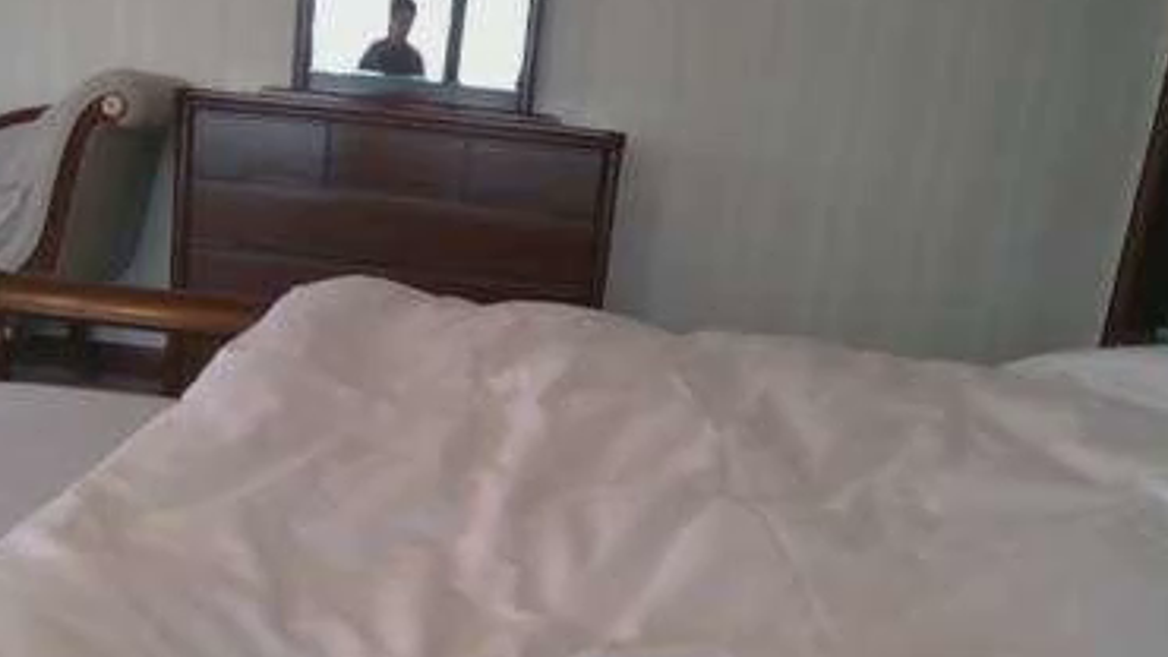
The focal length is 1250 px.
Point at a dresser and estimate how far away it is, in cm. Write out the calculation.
Position in the image: (301, 187)
Edges: (175, 190), (609, 219)
Span in pixels = √((609 − 175)² + (219 − 190)²) = 435 px
Physical span ≈ 111.9 cm
Depth = focal length × physical span ÷ span in pixels = 1250 × 111.9 ÷ 435 = 321.6 cm
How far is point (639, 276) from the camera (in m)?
3.672
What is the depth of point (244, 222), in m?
3.212
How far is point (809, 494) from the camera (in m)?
0.974
